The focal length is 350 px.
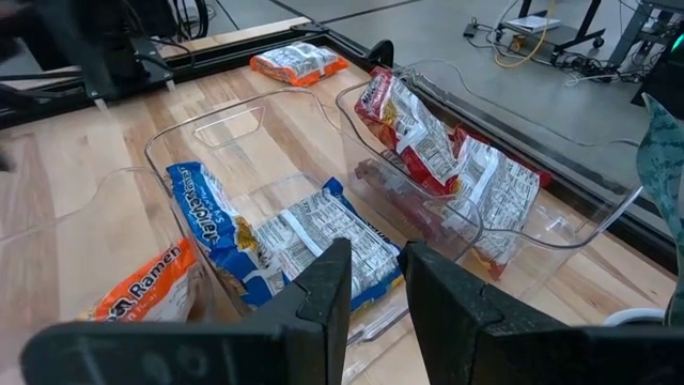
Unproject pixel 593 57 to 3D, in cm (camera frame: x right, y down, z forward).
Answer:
(185.1, -104.1, 256.2)

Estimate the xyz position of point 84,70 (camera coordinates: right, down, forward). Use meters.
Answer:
(-0.394, -0.187, 0.507)

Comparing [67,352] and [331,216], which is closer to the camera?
[67,352]

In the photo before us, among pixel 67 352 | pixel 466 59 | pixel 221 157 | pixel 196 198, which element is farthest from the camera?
pixel 466 59

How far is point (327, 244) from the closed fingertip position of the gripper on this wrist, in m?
0.19

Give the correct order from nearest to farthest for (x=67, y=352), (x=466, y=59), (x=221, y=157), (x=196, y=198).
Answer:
(x=67, y=352), (x=196, y=198), (x=221, y=157), (x=466, y=59)

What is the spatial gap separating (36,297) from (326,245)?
0.27 metres

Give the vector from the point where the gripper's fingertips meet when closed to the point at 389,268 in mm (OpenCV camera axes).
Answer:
(23, 42, 171)

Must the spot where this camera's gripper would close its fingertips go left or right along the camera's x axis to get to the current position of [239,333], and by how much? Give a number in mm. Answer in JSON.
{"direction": "left", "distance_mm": 21}

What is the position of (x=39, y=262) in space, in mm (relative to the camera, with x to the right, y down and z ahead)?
(-305, 66, 335)

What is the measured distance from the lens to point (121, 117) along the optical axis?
20.15 inches

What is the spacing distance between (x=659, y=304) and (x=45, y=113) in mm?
780

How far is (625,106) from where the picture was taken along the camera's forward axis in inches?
86.70

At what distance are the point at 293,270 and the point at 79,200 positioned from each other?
292mm

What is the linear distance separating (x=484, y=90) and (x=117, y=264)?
246.8 centimetres

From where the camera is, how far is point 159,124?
500 millimetres

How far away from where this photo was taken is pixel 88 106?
53.0 centimetres

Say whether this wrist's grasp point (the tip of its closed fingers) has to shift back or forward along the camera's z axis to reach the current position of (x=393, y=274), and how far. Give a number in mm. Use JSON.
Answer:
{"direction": "forward", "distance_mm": 172}

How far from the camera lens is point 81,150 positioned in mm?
458

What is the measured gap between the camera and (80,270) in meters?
0.33

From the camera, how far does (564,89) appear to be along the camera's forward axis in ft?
7.77

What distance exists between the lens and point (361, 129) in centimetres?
34.9

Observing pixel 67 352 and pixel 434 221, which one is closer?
pixel 67 352

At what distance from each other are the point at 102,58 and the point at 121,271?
1.130 ft

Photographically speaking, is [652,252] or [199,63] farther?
[199,63]

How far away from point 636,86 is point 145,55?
3.00 metres

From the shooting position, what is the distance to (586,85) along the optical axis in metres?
2.42
